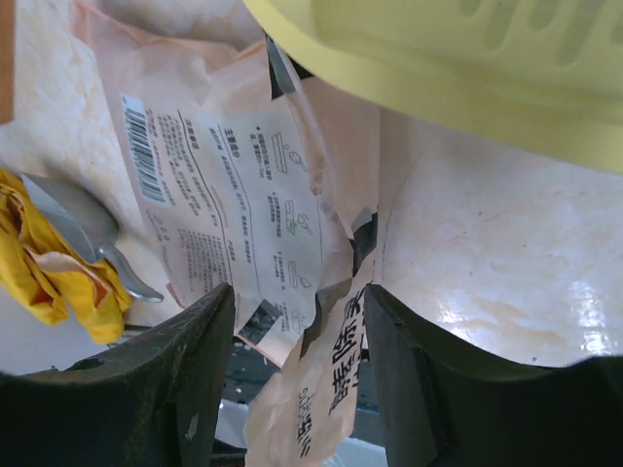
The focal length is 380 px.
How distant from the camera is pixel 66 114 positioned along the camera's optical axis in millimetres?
365

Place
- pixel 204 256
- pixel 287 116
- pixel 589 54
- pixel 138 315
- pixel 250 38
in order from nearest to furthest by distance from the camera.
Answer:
pixel 589 54, pixel 287 116, pixel 250 38, pixel 204 256, pixel 138 315

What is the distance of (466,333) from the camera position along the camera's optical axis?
241 millimetres

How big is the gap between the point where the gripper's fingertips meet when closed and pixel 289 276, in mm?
116

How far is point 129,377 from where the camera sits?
0.06m

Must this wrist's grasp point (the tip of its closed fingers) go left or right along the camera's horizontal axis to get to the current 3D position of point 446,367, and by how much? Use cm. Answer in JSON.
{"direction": "right", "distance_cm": 2.8}

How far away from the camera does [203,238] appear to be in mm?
277

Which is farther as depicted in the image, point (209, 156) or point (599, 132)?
point (209, 156)

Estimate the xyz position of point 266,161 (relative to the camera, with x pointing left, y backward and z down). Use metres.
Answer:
(0.025, -0.212, -0.042)

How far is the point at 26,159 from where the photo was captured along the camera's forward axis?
48.3cm

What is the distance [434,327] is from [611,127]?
0.06 meters

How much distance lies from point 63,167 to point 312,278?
355mm

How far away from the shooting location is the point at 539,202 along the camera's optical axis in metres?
0.17

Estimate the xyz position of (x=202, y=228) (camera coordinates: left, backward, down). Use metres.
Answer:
(0.077, -0.272, -0.006)

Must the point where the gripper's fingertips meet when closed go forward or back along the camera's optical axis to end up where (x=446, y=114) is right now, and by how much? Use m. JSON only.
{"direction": "back", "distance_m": 0.054}

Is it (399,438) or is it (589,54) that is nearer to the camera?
(589,54)

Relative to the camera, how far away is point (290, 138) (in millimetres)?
200

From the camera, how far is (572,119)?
0.08 metres

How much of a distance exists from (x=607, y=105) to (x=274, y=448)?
0.619 feet

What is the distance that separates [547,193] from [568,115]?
0.10m

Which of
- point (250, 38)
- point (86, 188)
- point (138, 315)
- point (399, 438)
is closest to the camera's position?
point (399, 438)

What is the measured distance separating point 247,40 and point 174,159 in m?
0.08

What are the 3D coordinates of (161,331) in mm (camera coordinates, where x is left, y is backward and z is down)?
(37, -94, 23)

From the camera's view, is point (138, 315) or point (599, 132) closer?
point (599, 132)

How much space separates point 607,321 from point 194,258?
26.0cm

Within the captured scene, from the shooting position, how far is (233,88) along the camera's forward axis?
189mm

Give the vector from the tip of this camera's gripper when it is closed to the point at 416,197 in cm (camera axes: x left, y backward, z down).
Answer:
(-6.1, -5.8, -4.2)
